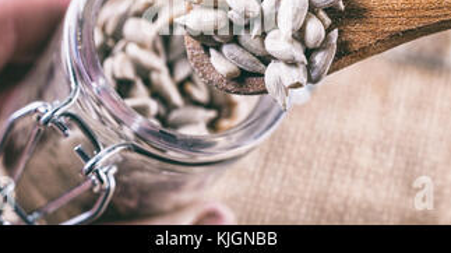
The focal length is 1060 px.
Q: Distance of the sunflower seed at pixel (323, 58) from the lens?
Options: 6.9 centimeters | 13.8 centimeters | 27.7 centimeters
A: 27.7 centimeters
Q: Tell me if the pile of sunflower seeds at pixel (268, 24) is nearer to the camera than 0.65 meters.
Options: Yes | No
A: Yes
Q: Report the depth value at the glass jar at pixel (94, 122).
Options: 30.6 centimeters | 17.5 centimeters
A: 30.6 centimeters
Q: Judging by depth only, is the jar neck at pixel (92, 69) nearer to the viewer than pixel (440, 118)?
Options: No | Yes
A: Yes
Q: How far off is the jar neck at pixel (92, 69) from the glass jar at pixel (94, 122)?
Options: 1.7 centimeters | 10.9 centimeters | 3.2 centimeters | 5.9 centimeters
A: 1.7 centimeters
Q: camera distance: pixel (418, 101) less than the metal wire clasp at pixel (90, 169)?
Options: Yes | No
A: No
